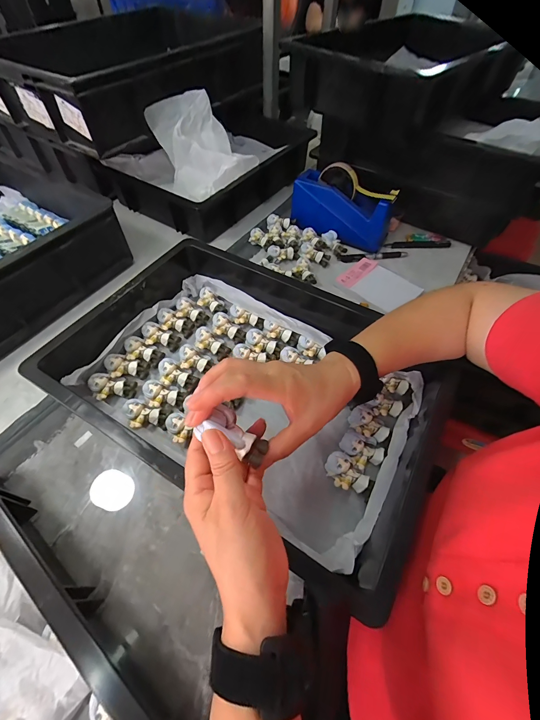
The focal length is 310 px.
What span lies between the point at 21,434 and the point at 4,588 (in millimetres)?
200

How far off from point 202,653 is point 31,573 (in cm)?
17.1

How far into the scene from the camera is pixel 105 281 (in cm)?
57.0

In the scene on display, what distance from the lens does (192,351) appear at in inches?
17.75

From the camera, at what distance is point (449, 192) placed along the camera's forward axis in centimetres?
48.8

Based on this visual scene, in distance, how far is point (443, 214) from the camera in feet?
1.713

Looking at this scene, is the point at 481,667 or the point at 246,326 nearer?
the point at 481,667

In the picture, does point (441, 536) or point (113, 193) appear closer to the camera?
point (441, 536)

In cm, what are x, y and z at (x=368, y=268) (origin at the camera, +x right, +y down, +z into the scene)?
(17.8, -16.6, 55.3)

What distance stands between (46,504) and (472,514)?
43.6 centimetres

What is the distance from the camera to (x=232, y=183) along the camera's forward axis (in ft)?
2.009

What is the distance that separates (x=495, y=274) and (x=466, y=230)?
0.134 metres

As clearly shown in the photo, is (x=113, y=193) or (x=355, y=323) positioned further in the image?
(x=113, y=193)

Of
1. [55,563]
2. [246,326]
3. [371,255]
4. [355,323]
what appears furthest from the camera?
[371,255]

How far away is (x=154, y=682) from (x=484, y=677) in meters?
0.263

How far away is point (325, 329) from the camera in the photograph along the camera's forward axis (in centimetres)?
46.6

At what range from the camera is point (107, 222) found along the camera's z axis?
1.682 feet

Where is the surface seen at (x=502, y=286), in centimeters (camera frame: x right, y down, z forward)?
(23.1, -7.3, 30.5)

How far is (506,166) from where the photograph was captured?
432 mm

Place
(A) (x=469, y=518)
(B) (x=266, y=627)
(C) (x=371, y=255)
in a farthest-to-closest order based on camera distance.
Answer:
(C) (x=371, y=255)
(A) (x=469, y=518)
(B) (x=266, y=627)

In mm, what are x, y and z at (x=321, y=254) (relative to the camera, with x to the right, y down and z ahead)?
(96, -197, 573)

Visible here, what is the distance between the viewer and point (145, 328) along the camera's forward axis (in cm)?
47.4

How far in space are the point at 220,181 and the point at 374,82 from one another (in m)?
0.316
